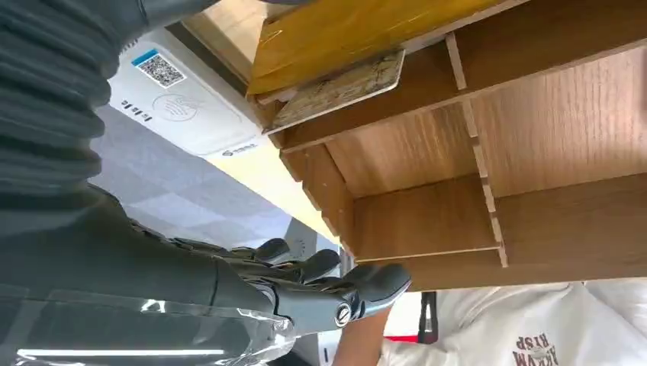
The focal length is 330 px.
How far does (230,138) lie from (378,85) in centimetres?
18.7

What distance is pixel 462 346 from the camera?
2.189ft

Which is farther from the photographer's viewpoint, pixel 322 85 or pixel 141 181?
pixel 141 181

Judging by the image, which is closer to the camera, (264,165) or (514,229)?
(514,229)

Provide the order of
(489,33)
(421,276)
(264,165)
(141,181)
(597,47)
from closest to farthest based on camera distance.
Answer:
(597,47) → (489,33) → (421,276) → (264,165) → (141,181)

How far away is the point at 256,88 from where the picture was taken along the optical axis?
0.569 ft

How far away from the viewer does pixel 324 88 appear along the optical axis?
0.14 m

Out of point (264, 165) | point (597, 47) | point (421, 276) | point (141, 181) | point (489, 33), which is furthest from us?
point (141, 181)

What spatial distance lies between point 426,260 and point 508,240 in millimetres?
56

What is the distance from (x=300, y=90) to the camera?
159 mm

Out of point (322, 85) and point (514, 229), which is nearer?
point (322, 85)

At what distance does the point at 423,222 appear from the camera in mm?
230

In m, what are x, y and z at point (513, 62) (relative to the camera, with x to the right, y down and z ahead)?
(0.081, -0.053, 0.140)

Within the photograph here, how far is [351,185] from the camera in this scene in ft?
0.85

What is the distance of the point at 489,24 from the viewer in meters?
0.16

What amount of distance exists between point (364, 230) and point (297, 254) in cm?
134.4

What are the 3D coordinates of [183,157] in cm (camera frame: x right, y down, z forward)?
(-84.0, -16.7, 196.9)

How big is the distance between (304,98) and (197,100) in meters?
0.12

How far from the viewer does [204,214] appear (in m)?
2.80

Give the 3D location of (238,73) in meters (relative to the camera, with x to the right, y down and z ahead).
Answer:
(-0.063, -0.082, 0.241)

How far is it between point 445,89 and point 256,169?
258mm

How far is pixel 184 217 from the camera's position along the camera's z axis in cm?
287.2

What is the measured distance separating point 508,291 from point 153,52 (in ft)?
2.54
